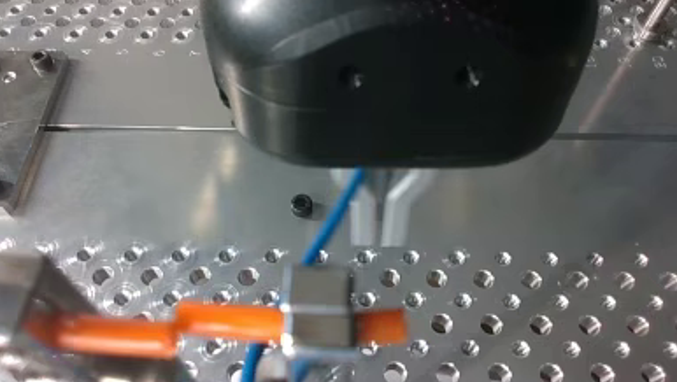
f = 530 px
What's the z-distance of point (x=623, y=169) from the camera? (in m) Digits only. 0.260
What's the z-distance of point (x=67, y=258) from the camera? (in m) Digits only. 0.228
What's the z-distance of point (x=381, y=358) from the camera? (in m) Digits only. 0.206
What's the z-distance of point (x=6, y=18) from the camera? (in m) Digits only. 0.313
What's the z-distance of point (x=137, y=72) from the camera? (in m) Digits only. 0.290
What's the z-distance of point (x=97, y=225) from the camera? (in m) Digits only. 0.237
